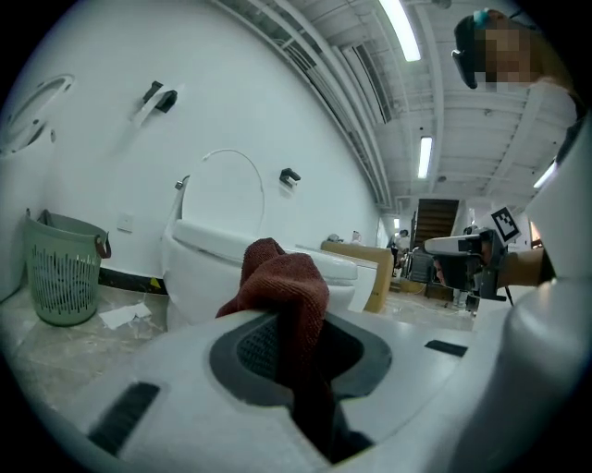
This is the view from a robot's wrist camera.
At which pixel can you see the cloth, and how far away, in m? x=282, y=297, 0.08 m
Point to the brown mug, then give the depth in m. No brown mug visible
